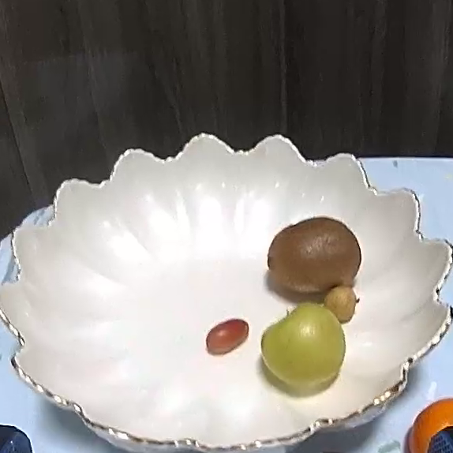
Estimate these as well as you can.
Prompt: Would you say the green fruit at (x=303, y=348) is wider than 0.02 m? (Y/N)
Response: Y.

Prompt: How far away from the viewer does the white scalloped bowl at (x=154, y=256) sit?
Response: About 37.8 cm.

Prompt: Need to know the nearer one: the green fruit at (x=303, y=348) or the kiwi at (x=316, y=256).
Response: The green fruit.

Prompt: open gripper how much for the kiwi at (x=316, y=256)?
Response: About 6.3 cm.

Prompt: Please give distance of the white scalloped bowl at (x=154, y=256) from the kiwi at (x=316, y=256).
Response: About 13.4 cm.

